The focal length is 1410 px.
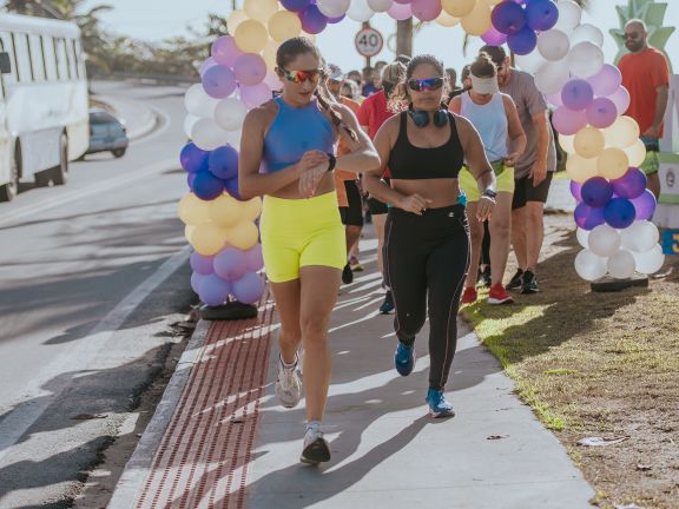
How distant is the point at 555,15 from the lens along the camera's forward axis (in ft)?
35.1

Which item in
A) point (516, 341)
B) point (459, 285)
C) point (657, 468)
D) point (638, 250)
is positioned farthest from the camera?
point (638, 250)

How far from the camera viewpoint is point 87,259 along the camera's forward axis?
51.0 feet

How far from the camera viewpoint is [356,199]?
11666mm

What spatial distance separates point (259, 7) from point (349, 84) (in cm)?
427

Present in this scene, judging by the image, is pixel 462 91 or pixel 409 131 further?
pixel 462 91

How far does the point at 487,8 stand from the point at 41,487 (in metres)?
5.68

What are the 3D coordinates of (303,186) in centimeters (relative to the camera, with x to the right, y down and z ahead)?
(-16, -29, 614)

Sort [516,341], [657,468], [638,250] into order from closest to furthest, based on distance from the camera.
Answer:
1. [657,468]
2. [516,341]
3. [638,250]

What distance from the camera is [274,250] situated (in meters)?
6.51

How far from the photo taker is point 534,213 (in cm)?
1156

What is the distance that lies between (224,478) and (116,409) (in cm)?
214

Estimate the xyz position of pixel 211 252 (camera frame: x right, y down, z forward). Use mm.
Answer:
(-972, -13, 10718)

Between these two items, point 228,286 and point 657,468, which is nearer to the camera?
point 657,468

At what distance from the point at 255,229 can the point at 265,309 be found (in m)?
1.01

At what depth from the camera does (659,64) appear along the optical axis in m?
12.3

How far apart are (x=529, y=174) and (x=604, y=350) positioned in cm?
275

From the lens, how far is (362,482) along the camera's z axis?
6.02 m

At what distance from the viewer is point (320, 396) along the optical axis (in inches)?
254

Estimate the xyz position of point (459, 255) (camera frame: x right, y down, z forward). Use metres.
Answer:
(0.61, 0.00, 7.15)

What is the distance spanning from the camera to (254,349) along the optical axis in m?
9.59

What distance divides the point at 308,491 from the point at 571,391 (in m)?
2.21

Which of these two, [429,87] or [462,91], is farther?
[462,91]
